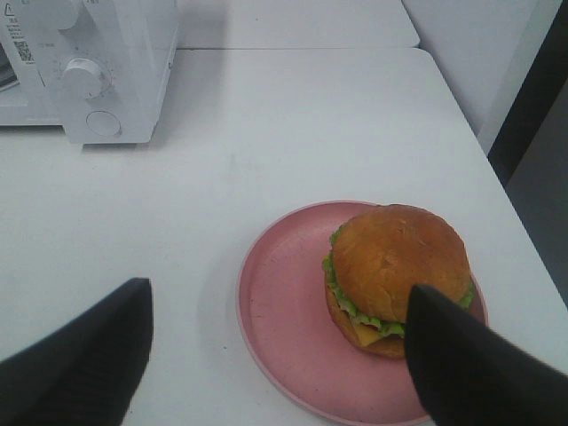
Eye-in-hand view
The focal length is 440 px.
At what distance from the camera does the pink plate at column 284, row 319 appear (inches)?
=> About 15.0 in.
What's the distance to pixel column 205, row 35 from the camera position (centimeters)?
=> It's roughly 72.6 cm from the lens.
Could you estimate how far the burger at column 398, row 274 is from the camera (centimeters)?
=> Its depth is about 31.0 cm.
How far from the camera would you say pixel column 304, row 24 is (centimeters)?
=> It's roughly 75.6 cm from the lens.
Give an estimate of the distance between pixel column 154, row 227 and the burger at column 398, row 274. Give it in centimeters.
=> Just about 25.8 cm.
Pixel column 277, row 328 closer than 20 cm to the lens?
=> No
